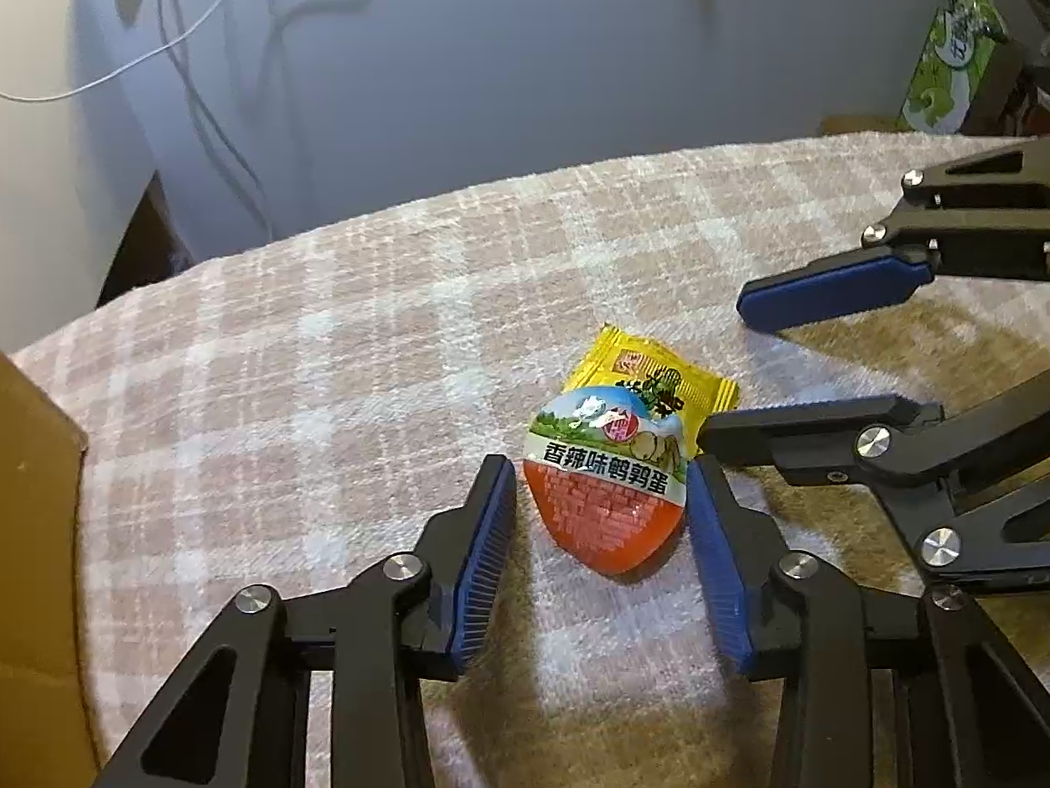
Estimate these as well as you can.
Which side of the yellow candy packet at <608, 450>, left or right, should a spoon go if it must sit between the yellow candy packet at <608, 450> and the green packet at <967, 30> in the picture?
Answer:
right
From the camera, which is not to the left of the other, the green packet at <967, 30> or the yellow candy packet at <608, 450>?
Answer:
the green packet
